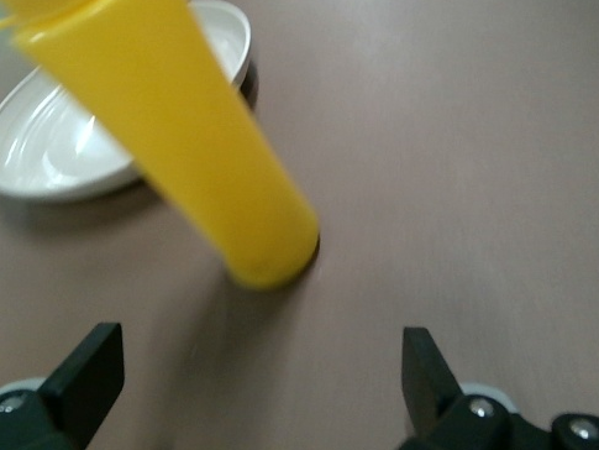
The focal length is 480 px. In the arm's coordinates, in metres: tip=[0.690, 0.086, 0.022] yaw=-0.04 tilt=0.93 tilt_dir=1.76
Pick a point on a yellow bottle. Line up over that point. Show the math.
Yellow bottle: at (166, 110)
Going straight down, the gripper lands at: (288, 363)
Error right in the image ~ -0.007 m
Error up in the image ~ 0.040 m
Image right, in the arm's axes = (cos(yaw), sin(yaw)) = (cos(-0.04), sin(-0.04)) = (0.999, -0.040)
Image up, in the arm's axes = (-sin(yaw), cos(yaw)) = (0.040, 0.999)
Move = error right * image right + error up * image up = -0.007 * (0.999, -0.040) + 0.040 * (0.040, 0.999) = (-0.005, 0.040) m
New position = tip + move = (0.690, 0.086) + (-0.005, 0.040) = (0.685, 0.126) m
Length of the move = sqrt((-0.005)**2 + 0.040**2) = 0.040 m
Lined up already (within 0.02 m)? 0.040 >= 0.02, so no
